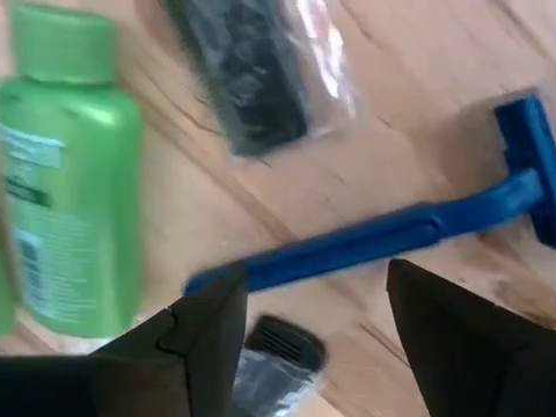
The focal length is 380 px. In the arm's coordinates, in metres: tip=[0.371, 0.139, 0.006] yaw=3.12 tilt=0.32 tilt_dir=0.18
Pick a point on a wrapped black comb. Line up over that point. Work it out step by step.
Wrapped black comb: at (247, 70)
Where the gripper would land: (324, 273)
Offset right in the picture ≈ -0.022 m
Offset up in the picture ≈ 0.055 m
Picture right, in the arm's axes = (cos(yaw), sin(yaw)) = (cos(3.12), sin(3.12)) = (-1.000, 0.022)
Picture up, in the arm's axes = (-sin(yaw), cos(yaw)) = (-0.022, -1.000)
Move = offset right * picture right + offset up * picture up = -0.022 * (-1.000, 0.022) + 0.055 * (-0.022, -1.000) = (0.021, -0.055) m
New position = tip + move = (0.371, 0.139) + (0.021, -0.055) = (0.392, 0.084) m
Length of the move = sqrt(0.021^2 + (-0.055)^2) = 0.059 m
Already lined up (within 0.02 m)? 0.059 >= 0.02, so no
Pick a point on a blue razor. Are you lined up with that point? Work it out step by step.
Blue razor: at (397, 232)
Where the gripper would land: (324, 273)
Offset right in the picture ≈ 0.019 m
Offset up in the picture ≈ 0.016 m
Picture right, in the arm's axes = (cos(yaw), sin(yaw)) = (cos(3.12), sin(3.12)) = (-1.000, 0.022)
Picture up, in the arm's axes = (-sin(yaw), cos(yaw)) = (-0.022, -1.000)
Move = offset right * picture right + offset up * picture up = 0.019 * (-1.000, 0.022) + 0.016 * (-0.022, -1.000) = (-0.019, -0.016) m
New position = tip + move = (0.371, 0.139) + (-0.019, -0.016) = (0.352, 0.123) m
Length of the move = sqrt((-0.019)^2 + (-0.016)^2) = 0.025 m
Lined up (within 0.02 m)? 0.025 >= 0.02, so no
